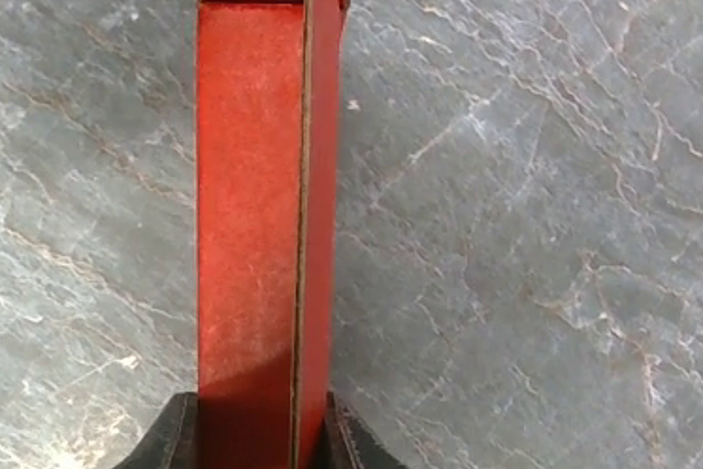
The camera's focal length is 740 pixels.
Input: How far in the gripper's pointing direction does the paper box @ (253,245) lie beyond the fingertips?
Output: 1.2 centimeters
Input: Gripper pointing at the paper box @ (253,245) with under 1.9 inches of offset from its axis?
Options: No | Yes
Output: Yes
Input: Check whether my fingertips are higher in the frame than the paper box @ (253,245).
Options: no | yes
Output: no
